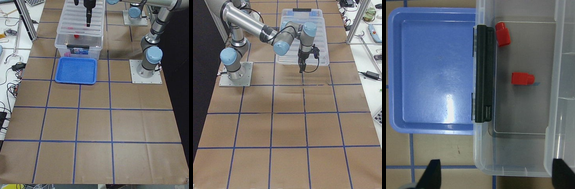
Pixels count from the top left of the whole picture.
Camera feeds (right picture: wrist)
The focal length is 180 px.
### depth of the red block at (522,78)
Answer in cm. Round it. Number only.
46

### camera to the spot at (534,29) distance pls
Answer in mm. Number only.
486

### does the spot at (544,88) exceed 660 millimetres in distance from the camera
No.

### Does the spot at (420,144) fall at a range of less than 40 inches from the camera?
Yes.

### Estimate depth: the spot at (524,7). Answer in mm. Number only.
482

